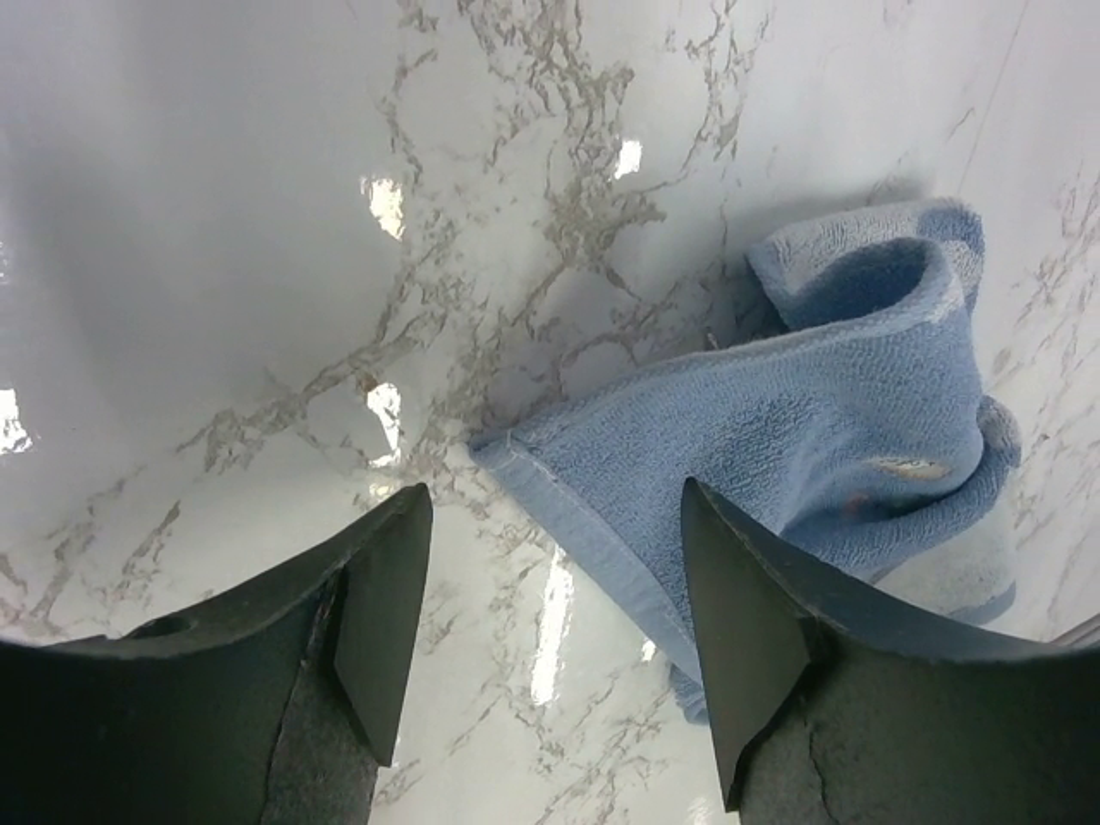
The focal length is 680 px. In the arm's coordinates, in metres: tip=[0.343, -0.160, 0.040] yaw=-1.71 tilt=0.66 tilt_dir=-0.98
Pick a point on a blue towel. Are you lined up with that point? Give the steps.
Blue towel: at (849, 428)
Spot straight below the gripper: (515, 463)
Gap right in the image ≈ 0.098 m
Gap up in the image ≈ -0.006 m (measured parallel to the ground, though from here the point appears above the landing spot)
Image right, in the arm's axes = (cos(yaw), sin(yaw)) = (cos(-1.71), sin(-1.71)) = (-0.139, -0.990)
Image up, in the arm's axes = (-sin(yaw), cos(yaw)) = (0.990, -0.139)
Move = gap right × image right + gap up × image up = 0.098 × (-0.139, -0.990) + (-0.006) × (0.990, -0.139) = (-0.020, -0.096) m
New position = tip + move = (0.343, -0.160) + (-0.020, -0.096) = (0.323, -0.256) m
Length of the move = √((-0.020)² + (-0.096)²) = 0.098 m
Lined up (within 0.02 m)? 0.098 ≥ 0.02, so no
